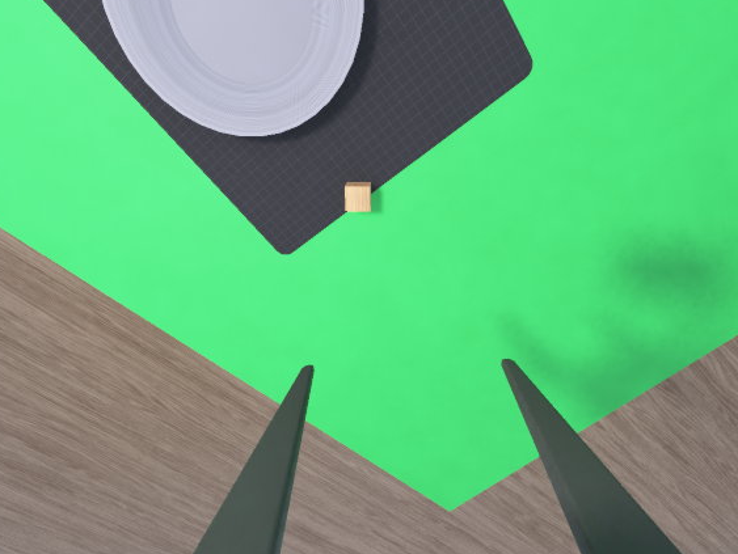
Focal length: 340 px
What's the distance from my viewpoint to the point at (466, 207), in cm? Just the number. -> 35.2
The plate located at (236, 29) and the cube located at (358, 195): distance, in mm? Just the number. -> 172
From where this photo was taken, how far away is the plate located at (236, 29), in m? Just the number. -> 0.289
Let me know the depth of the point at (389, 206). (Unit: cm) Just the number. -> 35.5
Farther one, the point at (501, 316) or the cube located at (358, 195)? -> point at (501, 316)
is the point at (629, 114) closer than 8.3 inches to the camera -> no
